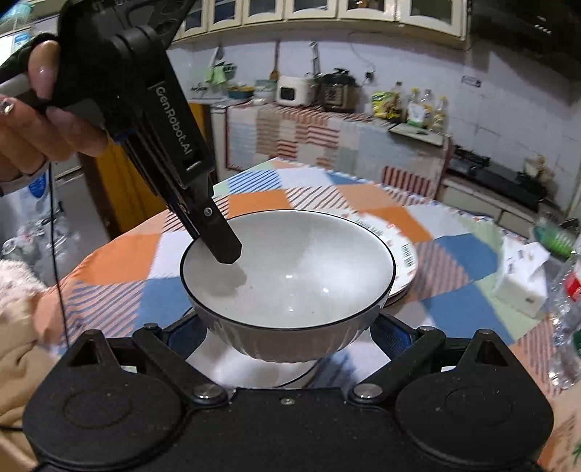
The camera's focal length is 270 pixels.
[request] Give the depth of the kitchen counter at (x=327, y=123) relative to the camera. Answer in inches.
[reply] Its depth is about 52.2 inches.
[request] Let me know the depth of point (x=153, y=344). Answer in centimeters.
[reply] I'd estimate 7.5 centimeters.
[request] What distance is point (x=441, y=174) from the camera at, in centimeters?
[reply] Approximately 113.5 centimeters.
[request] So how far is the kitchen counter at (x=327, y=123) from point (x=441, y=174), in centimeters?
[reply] 64.8 centimeters or so.
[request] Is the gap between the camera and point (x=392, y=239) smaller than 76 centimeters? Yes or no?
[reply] yes
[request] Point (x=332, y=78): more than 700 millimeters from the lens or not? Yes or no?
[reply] yes
